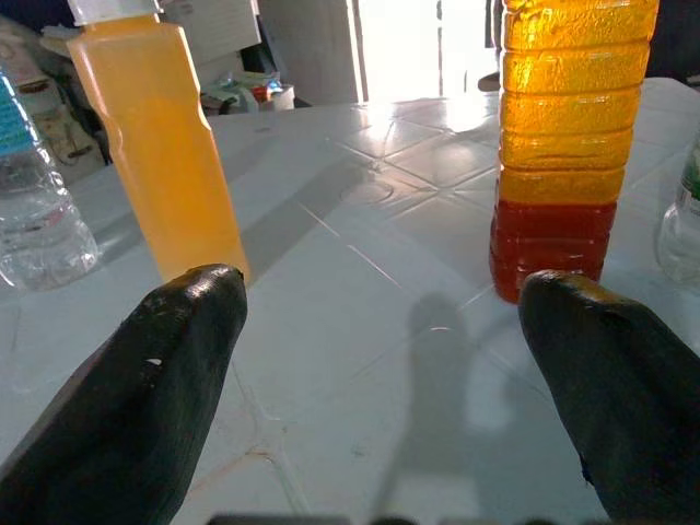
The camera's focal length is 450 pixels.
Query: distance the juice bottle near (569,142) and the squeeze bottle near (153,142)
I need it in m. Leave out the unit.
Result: 0.195
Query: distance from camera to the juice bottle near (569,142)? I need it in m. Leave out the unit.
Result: 0.198
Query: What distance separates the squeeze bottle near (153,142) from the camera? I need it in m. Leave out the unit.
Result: 0.216
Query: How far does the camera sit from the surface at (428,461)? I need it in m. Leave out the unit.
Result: 0.170
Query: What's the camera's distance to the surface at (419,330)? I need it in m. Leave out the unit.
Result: 0.234
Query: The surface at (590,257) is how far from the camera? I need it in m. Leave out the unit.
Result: 0.220
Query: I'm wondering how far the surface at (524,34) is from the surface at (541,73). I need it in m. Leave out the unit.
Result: 0.017
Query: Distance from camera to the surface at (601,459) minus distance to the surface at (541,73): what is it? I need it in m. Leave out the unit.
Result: -0.112
